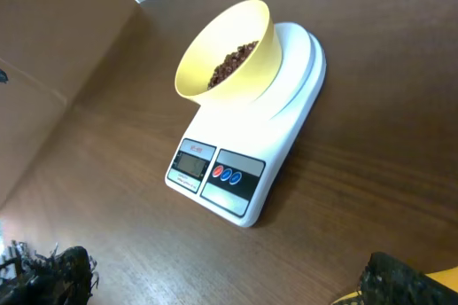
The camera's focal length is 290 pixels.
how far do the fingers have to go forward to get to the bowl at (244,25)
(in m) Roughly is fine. 0.27 m
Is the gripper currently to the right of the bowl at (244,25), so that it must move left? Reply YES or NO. NO
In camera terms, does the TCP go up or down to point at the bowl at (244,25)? up
